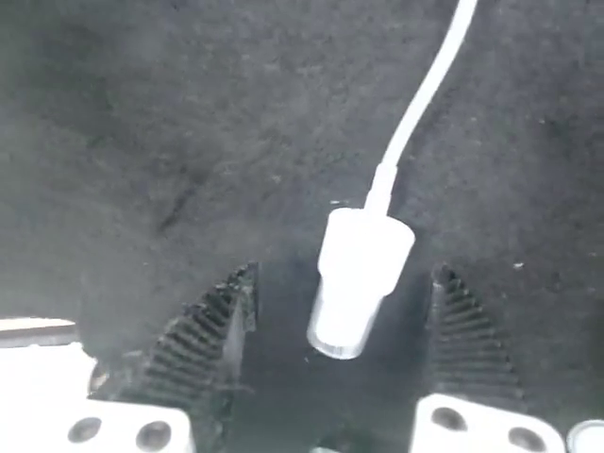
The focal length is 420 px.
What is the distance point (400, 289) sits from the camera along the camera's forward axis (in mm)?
139

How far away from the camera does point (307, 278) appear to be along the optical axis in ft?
0.46

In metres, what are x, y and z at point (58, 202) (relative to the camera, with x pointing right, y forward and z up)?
(-0.078, 0.132, 0.008)

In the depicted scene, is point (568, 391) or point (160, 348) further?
point (568, 391)

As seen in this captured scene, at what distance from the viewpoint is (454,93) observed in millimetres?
118

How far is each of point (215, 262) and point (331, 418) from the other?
74mm

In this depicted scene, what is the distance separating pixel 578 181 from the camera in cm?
12.5

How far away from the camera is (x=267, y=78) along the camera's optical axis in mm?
119

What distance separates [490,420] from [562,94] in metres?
0.09

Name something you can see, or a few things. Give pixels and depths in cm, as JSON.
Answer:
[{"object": "black cloth", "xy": [142, 113], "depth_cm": 12.3}]

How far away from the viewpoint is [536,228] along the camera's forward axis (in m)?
0.13

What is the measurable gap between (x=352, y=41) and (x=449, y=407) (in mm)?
91

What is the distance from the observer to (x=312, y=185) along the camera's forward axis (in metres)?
0.13

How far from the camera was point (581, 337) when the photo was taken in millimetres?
142

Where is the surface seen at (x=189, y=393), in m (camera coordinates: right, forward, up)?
(-0.025, 0.087, -0.034)

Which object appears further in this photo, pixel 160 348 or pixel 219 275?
pixel 219 275

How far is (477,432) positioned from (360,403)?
0.09 m
